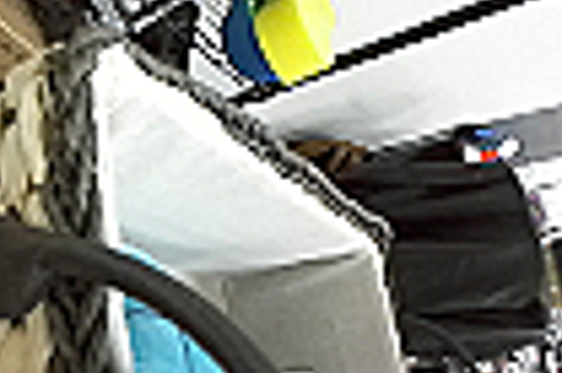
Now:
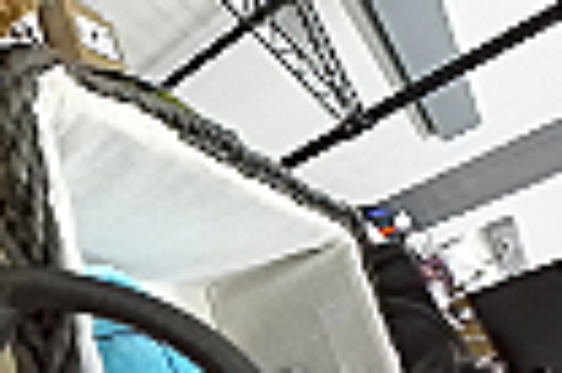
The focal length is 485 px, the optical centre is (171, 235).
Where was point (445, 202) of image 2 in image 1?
out of view
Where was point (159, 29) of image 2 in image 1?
out of view
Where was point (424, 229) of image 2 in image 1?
[528, 163]
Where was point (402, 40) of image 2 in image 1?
out of view
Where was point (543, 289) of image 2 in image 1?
out of view
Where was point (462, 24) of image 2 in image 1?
out of view
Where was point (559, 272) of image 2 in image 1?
out of view
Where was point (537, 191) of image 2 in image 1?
out of view
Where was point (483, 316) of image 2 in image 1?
out of view
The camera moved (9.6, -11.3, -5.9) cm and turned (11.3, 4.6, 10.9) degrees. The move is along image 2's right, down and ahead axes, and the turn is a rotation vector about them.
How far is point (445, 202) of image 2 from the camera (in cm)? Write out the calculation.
Same point in image 1: out of view, so can't triangulate
Depth by eye ~ 200.8 cm
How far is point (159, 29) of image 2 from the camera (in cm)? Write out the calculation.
Same point in image 1: out of view, so can't triangulate
Depth by eye ~ 102.5 cm
